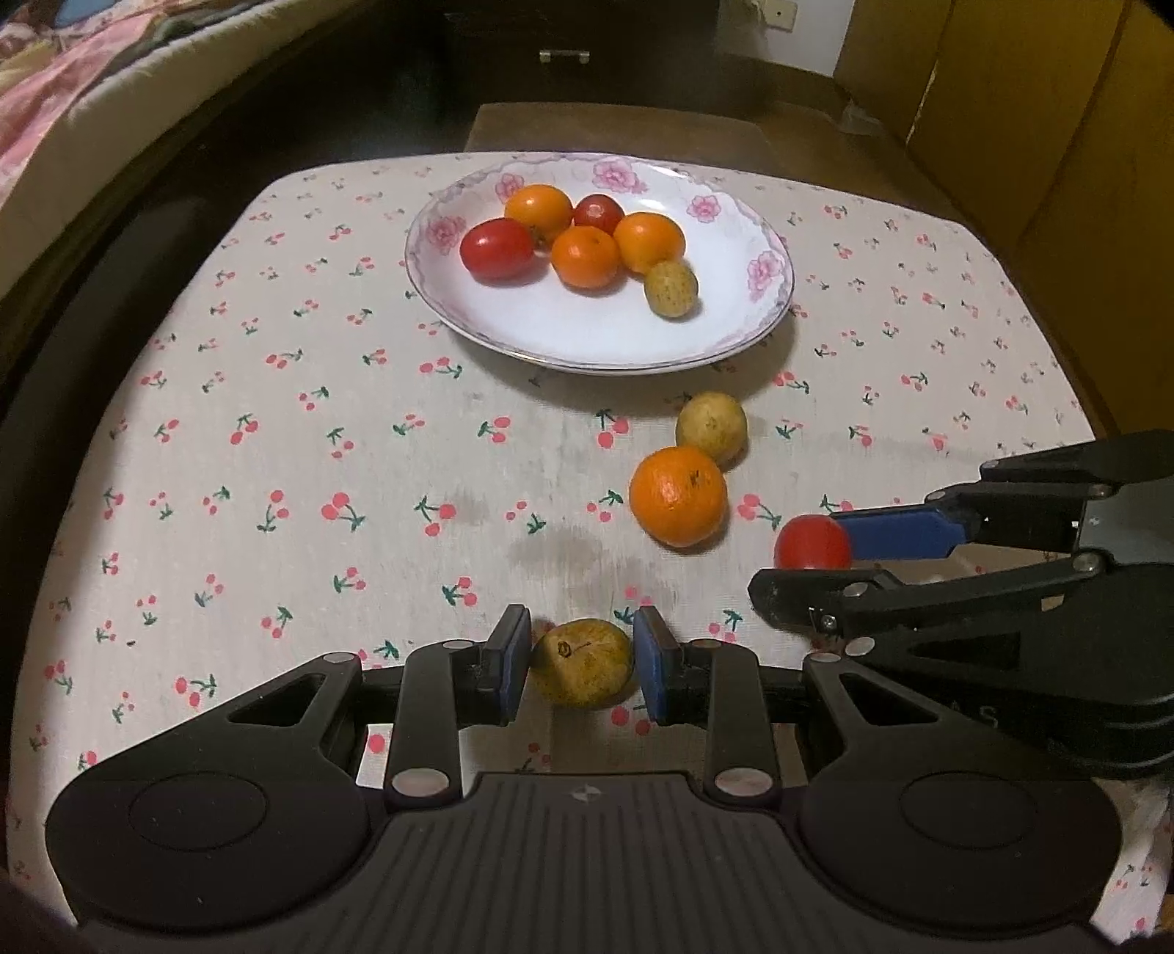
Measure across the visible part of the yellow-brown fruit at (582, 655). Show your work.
Real span ≈ 2.6 cm
Endpoints: (582, 618), (582, 709)
Span in the image = 709 - 618 = 91 px
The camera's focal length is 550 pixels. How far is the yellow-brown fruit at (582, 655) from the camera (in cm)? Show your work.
Depth = focal length · real span / span in the image = 550 · 2.6 / 91 = 15.7 cm
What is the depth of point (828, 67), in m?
1.030
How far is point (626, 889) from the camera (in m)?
0.044
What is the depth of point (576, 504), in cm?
20.5
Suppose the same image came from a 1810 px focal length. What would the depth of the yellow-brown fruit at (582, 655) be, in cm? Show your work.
Depth = focal length · real span / span in the image = 1810 · 2.6 / 91 = 51.7 cm
